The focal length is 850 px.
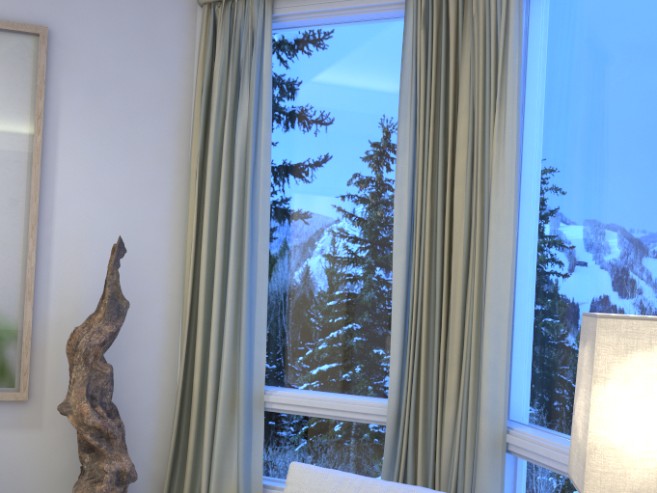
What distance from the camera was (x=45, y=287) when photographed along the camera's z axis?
3405 mm

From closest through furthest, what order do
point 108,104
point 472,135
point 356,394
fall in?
point 472,135
point 356,394
point 108,104

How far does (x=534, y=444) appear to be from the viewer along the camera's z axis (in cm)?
248

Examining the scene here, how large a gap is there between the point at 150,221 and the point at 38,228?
43cm

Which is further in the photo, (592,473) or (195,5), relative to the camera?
(195,5)

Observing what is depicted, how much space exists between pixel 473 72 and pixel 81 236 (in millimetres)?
1664

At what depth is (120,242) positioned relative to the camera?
129 inches

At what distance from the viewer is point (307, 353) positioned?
336cm

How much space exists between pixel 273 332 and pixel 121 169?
903 mm

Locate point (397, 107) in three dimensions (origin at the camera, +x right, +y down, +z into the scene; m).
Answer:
(0.26, -0.52, 3.25)

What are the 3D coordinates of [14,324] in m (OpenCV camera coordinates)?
(-1.22, 0.31, 3.36)

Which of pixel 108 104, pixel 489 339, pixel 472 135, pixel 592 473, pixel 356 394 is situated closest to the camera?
pixel 592 473

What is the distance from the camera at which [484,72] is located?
9.37 ft

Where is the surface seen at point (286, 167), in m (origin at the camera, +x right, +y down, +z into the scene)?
(-0.17, -0.32, 3.46)

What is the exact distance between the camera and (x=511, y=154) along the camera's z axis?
2688 mm

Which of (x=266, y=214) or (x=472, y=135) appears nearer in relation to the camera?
(x=472, y=135)

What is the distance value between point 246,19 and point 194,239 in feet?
2.93

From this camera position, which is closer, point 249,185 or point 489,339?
point 489,339

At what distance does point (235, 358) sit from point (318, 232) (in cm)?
59

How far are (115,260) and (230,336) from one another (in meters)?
0.52

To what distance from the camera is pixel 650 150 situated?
2.19 metres

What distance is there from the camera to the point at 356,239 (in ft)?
10.8

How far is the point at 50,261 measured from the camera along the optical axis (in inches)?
134
